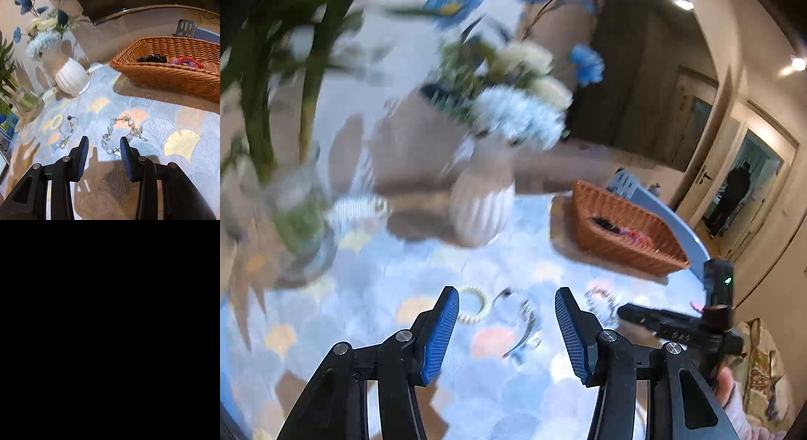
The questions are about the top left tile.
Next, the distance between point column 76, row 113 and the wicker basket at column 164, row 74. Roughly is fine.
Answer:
21 centimeters
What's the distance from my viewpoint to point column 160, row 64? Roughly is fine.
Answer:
12 centimeters
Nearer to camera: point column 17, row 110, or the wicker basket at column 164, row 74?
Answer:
the wicker basket at column 164, row 74
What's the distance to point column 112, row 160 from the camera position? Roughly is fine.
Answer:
14 centimeters
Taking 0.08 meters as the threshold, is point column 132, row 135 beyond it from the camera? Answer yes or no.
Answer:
yes
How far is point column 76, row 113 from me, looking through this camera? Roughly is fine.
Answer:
25 centimeters
